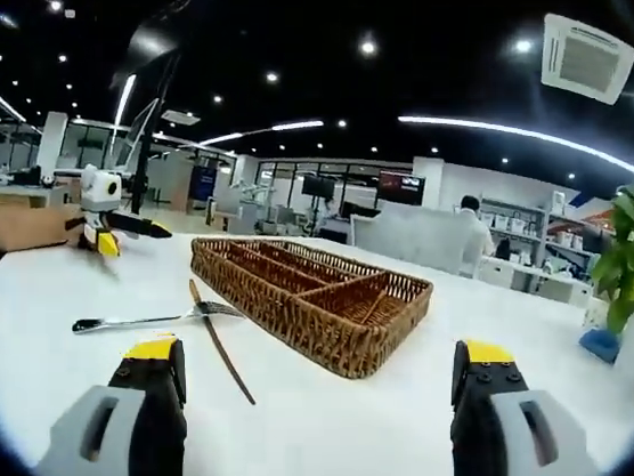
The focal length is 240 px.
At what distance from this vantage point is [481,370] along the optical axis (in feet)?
0.237

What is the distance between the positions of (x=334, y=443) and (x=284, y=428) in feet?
0.119

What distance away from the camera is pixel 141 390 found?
5.4 centimetres

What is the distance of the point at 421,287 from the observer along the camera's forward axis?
379 millimetres

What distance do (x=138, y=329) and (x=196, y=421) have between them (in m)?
0.150

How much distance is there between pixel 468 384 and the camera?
0.068 meters

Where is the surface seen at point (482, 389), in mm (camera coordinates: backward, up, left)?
(-61, -58, -63)

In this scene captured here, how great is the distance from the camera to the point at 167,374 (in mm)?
69

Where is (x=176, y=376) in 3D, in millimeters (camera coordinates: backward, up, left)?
(-78, -60, 61)

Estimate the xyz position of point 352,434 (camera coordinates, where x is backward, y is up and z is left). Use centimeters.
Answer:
(-12.7, -13.8, -2.6)

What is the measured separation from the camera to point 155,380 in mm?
63

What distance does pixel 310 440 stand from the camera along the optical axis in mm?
119

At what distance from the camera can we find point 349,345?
18.0 centimetres

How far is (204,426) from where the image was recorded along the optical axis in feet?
0.366
